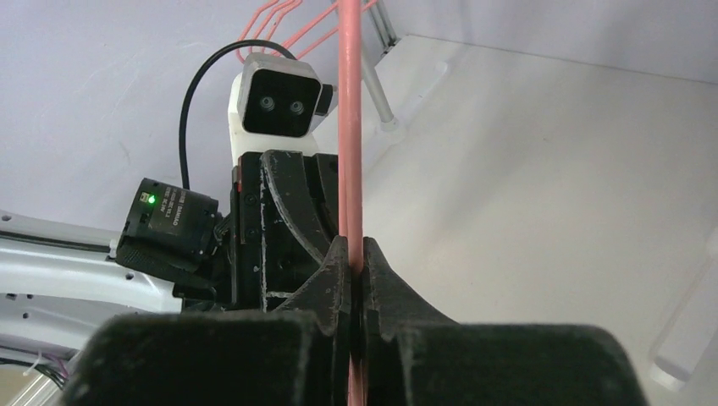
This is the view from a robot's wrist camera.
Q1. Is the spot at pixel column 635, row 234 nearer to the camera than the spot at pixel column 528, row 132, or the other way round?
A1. Of the spot at pixel column 528, row 132 and the spot at pixel column 635, row 234, the camera is closer to the spot at pixel column 635, row 234.

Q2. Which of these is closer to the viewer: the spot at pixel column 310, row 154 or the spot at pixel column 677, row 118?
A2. Between the spot at pixel column 677, row 118 and the spot at pixel column 310, row 154, the nearer to the camera turns out to be the spot at pixel column 310, row 154.

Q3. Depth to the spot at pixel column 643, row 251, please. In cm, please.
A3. The spot at pixel column 643, row 251 is at a depth of 43.5cm.

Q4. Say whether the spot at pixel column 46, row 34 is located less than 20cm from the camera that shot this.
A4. no

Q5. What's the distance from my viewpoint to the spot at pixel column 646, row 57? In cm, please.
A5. The spot at pixel column 646, row 57 is at a depth of 55.3cm.

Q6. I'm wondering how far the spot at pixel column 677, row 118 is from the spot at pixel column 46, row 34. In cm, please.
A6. The Euclidean distance from the spot at pixel column 46, row 34 to the spot at pixel column 677, row 118 measures 91.8cm.

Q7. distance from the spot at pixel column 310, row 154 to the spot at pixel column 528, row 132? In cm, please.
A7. Measured point to point, the spot at pixel column 310, row 154 and the spot at pixel column 528, row 132 are 47.8cm apart.

